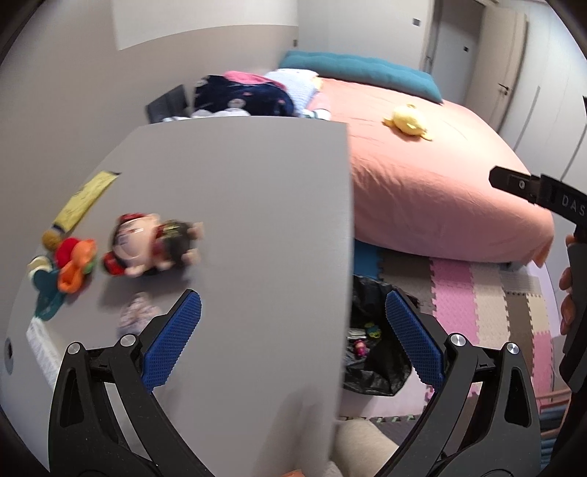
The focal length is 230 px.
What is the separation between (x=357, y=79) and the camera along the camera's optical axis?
148.4 cm

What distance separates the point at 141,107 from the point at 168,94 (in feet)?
0.370

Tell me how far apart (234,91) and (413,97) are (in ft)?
5.296

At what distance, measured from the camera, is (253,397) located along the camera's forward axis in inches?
5.15

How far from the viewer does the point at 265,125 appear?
367 millimetres

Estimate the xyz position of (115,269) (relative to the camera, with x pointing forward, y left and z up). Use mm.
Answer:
(151, 157, -30)

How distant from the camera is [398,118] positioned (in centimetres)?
93.5

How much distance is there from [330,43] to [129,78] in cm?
265.4

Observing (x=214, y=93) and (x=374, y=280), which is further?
(x=374, y=280)

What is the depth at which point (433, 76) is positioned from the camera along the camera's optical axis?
2.652 meters

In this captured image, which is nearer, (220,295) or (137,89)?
(220,295)

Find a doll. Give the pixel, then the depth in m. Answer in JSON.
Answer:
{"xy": [154, 246], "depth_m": 0.163}

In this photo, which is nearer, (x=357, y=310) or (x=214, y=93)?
(x=214, y=93)

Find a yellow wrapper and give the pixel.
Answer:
(86, 198)

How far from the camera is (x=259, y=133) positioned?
34.7 centimetres

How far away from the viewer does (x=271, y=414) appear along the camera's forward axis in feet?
0.406

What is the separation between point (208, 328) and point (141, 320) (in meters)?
0.061

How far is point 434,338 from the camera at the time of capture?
65 mm

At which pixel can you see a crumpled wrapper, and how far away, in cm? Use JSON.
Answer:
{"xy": [138, 316], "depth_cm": 14.9}

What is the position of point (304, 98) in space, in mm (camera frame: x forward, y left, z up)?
(838, -38, 572)
